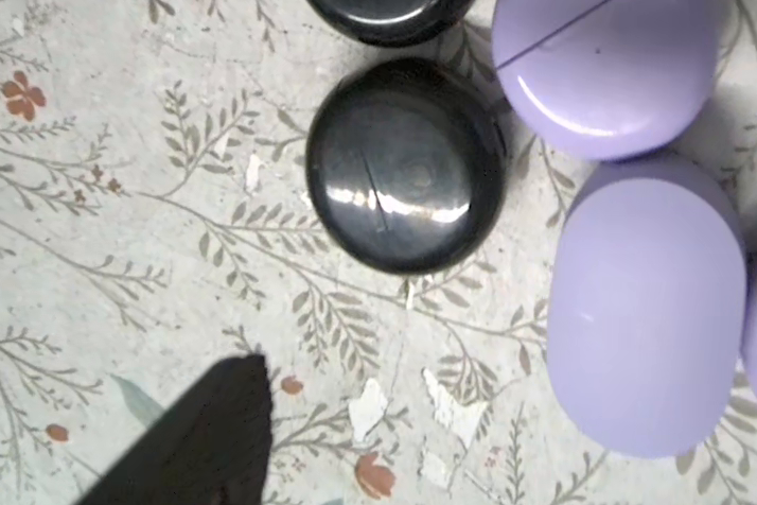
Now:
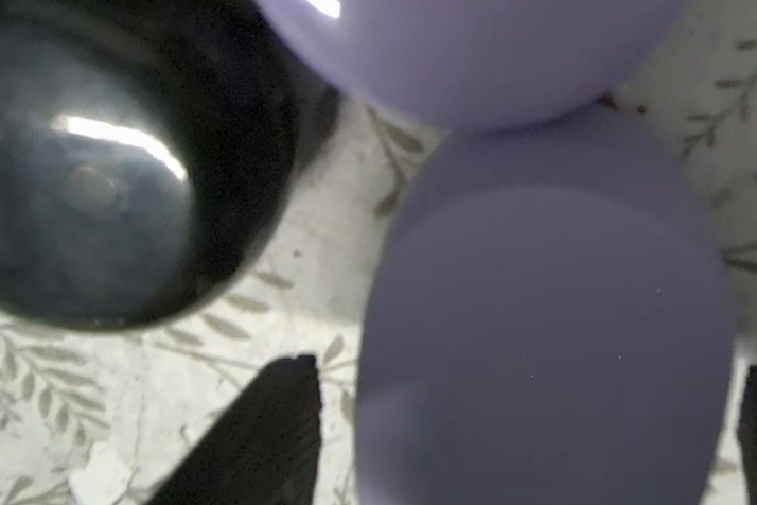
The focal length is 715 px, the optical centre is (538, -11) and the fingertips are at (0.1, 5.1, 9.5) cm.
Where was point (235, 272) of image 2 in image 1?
[474, 251]
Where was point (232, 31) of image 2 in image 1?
[482, 114]
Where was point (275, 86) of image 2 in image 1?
[500, 146]
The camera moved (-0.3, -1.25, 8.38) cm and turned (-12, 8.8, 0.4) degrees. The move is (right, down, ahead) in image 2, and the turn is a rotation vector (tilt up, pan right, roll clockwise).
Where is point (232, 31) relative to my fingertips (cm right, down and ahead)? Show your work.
Same point in image 1: (482, 114)
Lens distortion: small
With the camera's turn undone = (482, 114) rotated by (12, -8.8, -0.4) degrees = (371, -35)
Parallax in x = 371 - 232 = 139 px
Pixels from centre = 371 - 538 = -167 px
Depth = (focal length * move right - pixels from centre * move ahead) / parallax = (715 * (-0.3) - (-167) * 8.38) / 139 = (-214.5 - (-1399.46)) / 139 = 1184.96 / 139 = 8.5 cm
Right of the camera = (x - centre x) * depth / focal length = (232 - 538) * 8.5 / 715 = -3.6 cm
Down from the camera = (y - centre y) * depth / focal length = (31 - (-11)) * 8.5 / 715 = 0.5 cm
From the fingertips = (right, down, depth) - fingertips = (-3.6, 0.5, 8.5) - (0.1, 5.1, 9.5) = (-3.7, -4.6, -1.0) cm
Between the fingers? no
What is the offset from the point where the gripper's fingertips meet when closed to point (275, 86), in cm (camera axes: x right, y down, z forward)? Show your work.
Same point in image 1: (500, 146)
Lens distortion: small
With the camera's turn undone = (500, 146) rotated by (12, -8.8, -0.4) degrees = (391, -4)
Parallax in x = 391 - 275 = 116 px
Pixels from centre = 391 - 538 = -147 px
Depth = (focal length * move right - pixels from centre * move ahead) / parallax = (715 * (-0.3) - (-147) * 8.38) / 116 = (-214.5 - (-1231.86)) / 116 = 1017.36 / 116 = 8.8 cm
Right of the camera = (x - centre x) * depth / focal length = (275 - 538) * 8.8 / 715 = -3.2 cm
Down from the camera = (y - centre y) * depth / focal length = (86 - (-11)) * 8.8 / 715 = 1.2 cm
From the fingertips = (right, down, depth) - fingertips = (-3.2, 1.2, 8.8) - (0.1, 5.1, 9.5) = (-3.3, -3.9, -0.7) cm
Between the fingers? no
